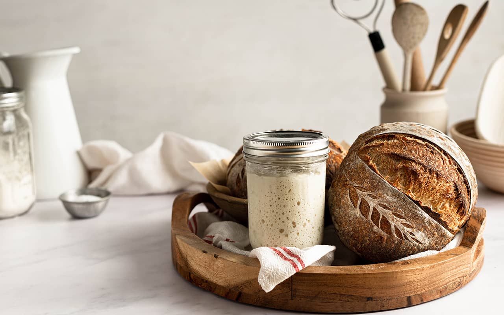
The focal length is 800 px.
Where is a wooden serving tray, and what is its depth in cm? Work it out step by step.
Position in the image: (325, 278)
Opposite edges: (174, 263), (471, 278)
Apparent span = sqrt((471 - 174)^2 + (278 - 263)^2) = 297 px
Physical span: about 33.2 cm
Distance = focal length * physical span / apparent span = 800 * 33.2 / 297 = 89.4 cm
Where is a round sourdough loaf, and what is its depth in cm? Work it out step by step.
Position in the image: (401, 191)
Opposite edges: (336, 230), (464, 155)
Apparent span = sqrt((464 - 336)^2 + (230 - 155)^2) = 148 px
Physical span: about 17.1 cm
Distance = focal length * physical span / apparent span = 800 * 17.1 / 148 = 92.4 cm
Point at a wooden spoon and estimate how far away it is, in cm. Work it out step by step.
Position in the image: (409, 33)
Opposite edges: (406, 91), (411, 3)
Apparent span = sqrt((411 - 406)^2 + (91 - 3)^2) = 88 px
Physical span: about 14.3 cm
Distance = focal length * physical span / apparent span = 800 * 14.3 / 88 = 130.0 cm
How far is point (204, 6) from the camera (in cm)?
174.1
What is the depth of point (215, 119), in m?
1.84
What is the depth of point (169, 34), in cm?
175.6
